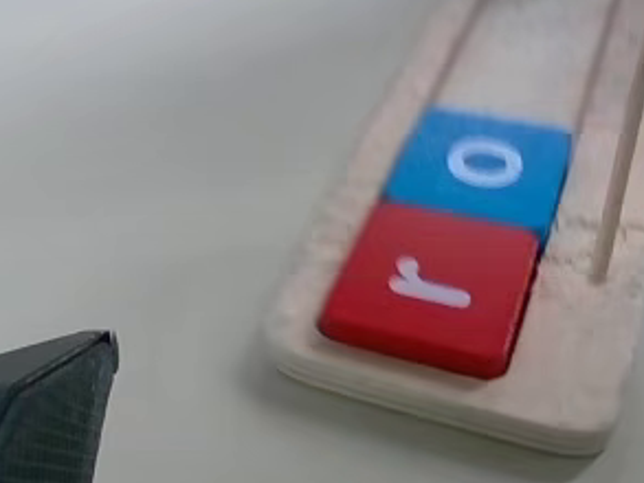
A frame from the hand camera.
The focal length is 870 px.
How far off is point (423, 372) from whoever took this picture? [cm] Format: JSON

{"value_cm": 15.4}

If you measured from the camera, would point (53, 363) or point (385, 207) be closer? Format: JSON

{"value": "point (53, 363)"}

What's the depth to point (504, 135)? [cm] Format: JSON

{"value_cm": 19.3}

